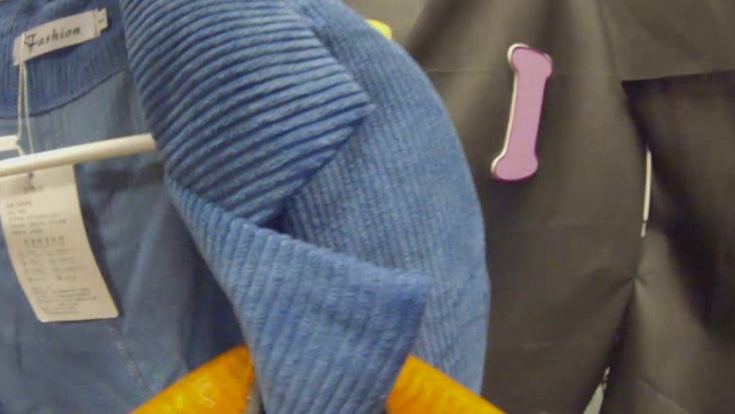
### Which of the point at [505, 407] or the point at [85, 45] is the shorter distance from the camera? Reply in plain English.
I'd say the point at [85, 45].

### whats closer to the camera the point at [539, 322] or the point at [101, 264]
Reply in plain English.
the point at [101, 264]

### What's the distance from my viewpoint to the point at [490, 107]? Report lengths in millimetres. No need to be exact. Reply in plain English.
614 mm from the camera.

### What is the distance between the camera and the point at [58, 130]? Report lengths in millimetres. No need to be exact. Reply in plain English.
96 mm from the camera.

### Give me the direct distance from the point at [39, 186] to the point at [490, 107]. Report lengths in millimetres. No need to be exact. Reply in plain English.
Around 652 mm, point to point.

### What's the z-distance of the point at [39, 186] from the camera? Report lengths in millimetres. No need to be exact. Reply in plain English.
Roughly 93 mm.

